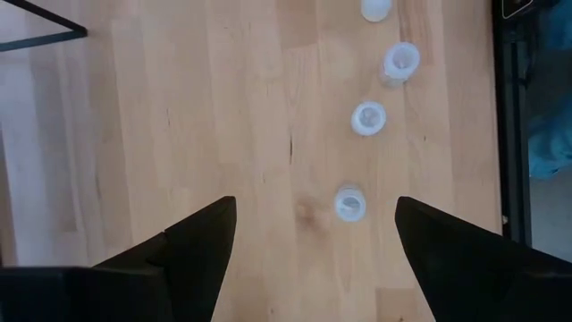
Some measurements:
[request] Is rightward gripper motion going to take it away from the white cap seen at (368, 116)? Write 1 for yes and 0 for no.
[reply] 0
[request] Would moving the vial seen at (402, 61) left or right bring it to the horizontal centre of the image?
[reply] left
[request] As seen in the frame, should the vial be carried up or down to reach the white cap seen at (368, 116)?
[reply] down
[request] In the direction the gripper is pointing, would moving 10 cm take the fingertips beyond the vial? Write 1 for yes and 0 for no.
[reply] 0
